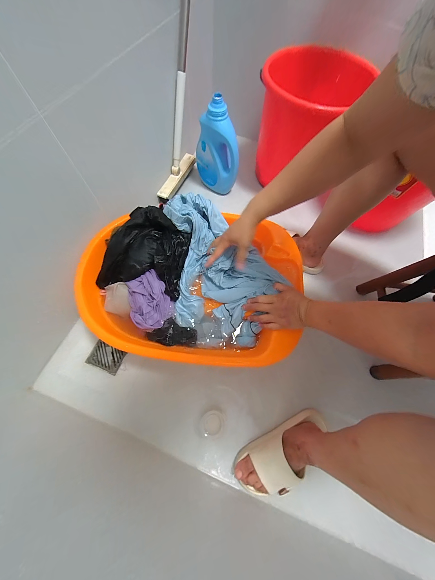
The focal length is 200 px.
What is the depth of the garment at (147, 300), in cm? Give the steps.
Edge pixels: (136, 278), (160, 328)
Actual size ~ 13.8 cm
Apparent size = sqrt((160 - 136)**2 + (328 - 278)**2) = 55 px
Distance from the camera = focal length * actual size / apparent size = 200 * 13.8 / 55 = 50.2 cm
